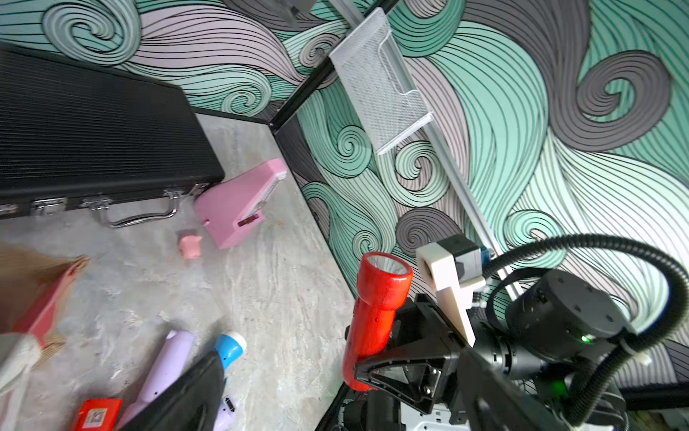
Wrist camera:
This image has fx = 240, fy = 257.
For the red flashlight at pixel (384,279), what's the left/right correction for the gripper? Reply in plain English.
Lining my fingers up with the red flashlight at pixel (384,279) takes a sideways move of 3.6 centimeters right.
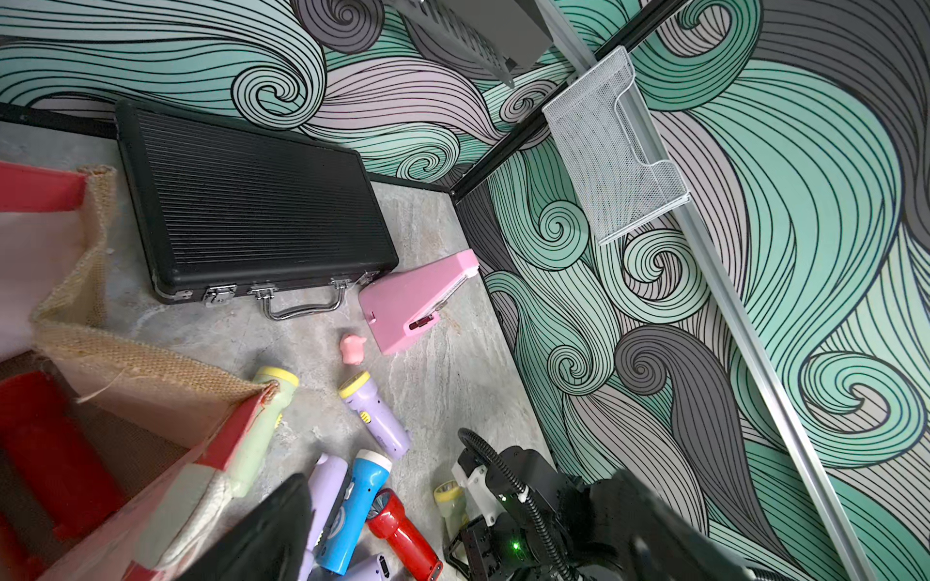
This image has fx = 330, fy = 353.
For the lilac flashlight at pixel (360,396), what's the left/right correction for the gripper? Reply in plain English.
Lining my fingers up with the lilac flashlight at pixel (360,396) takes a sideways move of 13.1 centimeters left.
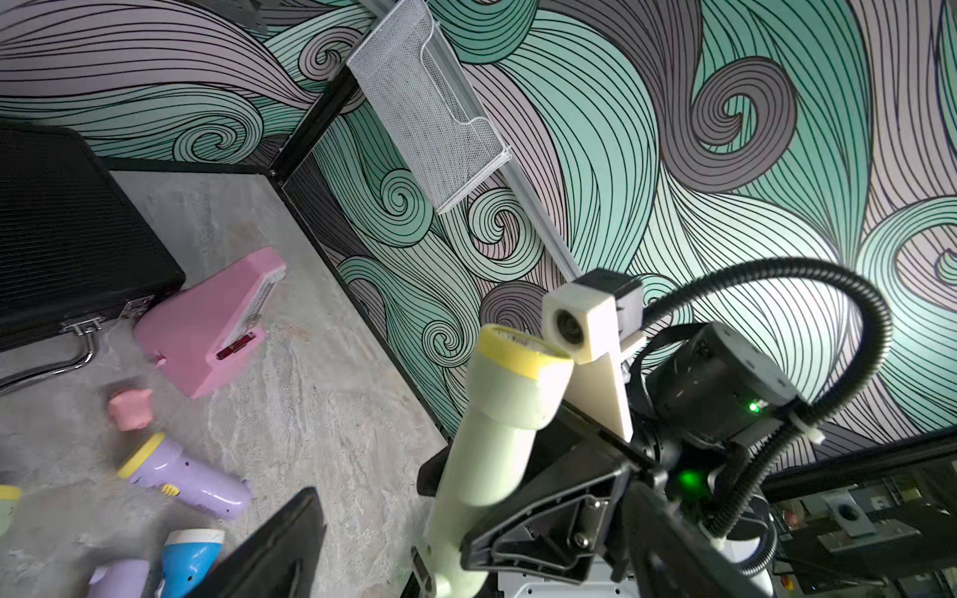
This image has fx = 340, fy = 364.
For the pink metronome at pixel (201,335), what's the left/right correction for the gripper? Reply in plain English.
Lining my fingers up with the pink metronome at pixel (201,335) takes a sideways move of 30.4 centimeters left.
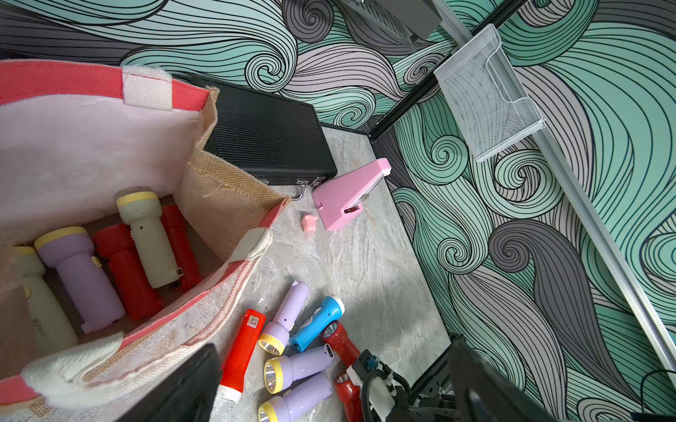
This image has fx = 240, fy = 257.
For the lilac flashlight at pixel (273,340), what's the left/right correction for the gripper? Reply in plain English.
Lining my fingers up with the lilac flashlight at pixel (273,340) takes a sideways move of 9.9 centimeters left.
